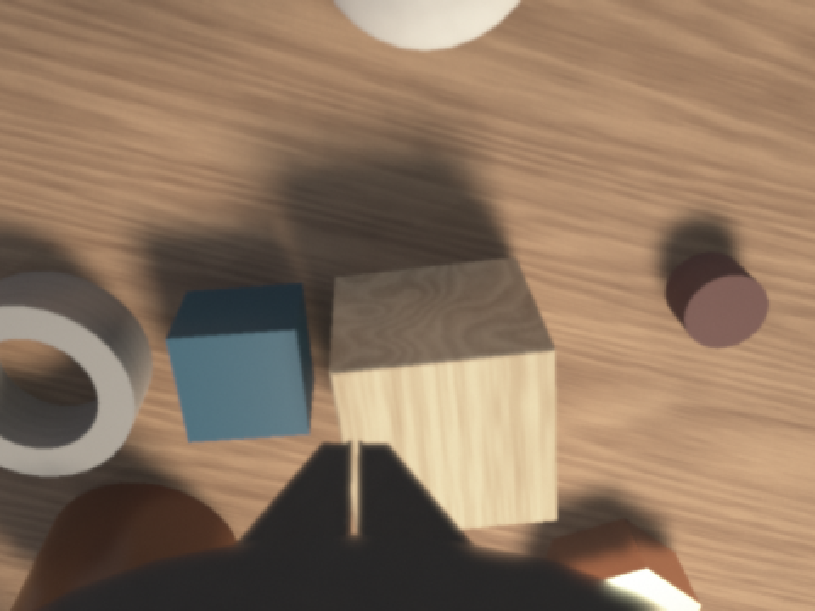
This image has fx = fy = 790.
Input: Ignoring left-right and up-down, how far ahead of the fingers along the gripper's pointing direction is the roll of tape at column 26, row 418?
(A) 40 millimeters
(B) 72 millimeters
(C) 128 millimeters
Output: (B)
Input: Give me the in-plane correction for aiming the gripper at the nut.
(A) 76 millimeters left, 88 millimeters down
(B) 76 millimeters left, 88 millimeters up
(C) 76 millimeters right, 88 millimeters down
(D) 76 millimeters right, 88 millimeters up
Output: (C)
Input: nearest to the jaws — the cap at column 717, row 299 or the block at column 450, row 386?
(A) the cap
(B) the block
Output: (B)
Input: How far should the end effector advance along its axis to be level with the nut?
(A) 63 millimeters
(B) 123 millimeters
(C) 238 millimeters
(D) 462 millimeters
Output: (A)
